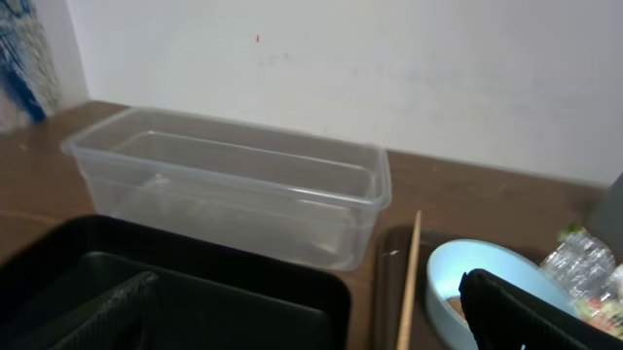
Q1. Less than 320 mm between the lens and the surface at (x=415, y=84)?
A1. No

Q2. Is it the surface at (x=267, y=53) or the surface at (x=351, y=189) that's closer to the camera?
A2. The surface at (x=351, y=189)

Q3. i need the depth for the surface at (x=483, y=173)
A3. 568 mm

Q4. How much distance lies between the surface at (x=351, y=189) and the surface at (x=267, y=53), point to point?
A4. 311 mm

